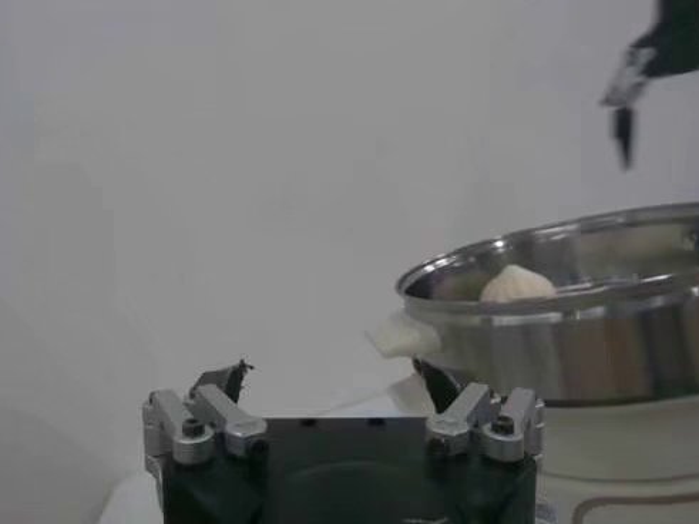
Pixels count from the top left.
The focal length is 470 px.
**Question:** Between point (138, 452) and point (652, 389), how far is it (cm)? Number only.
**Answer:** 61.8

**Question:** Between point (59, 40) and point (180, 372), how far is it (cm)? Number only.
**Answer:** 46.1

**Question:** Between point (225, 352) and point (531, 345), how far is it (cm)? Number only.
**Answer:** 46.4

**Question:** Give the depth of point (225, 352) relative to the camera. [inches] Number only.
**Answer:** 25.8

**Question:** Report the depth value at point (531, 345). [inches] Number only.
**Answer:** 11.8

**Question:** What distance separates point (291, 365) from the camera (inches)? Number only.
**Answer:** 26.9

